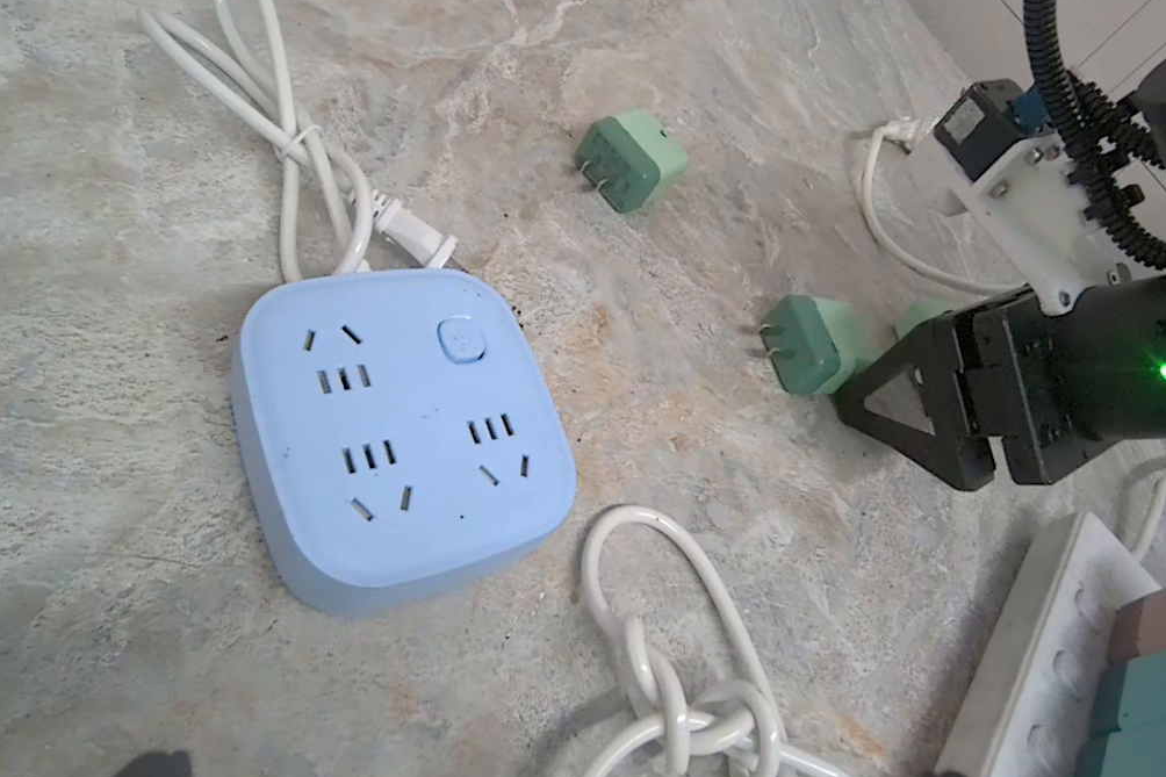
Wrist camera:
Is the blue USB block at (411,472) too wide to be grasped by fingers that can open only to 55 mm? Answer: Yes.
The blue USB block at (411,472) is fixed in place; which horizontal direction should the white power strip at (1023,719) be shifted to reach it? Answer: Left.
In the image, going from the white power strip to the blue USB block at (411,472), is the direction up or down? Answer: Up.
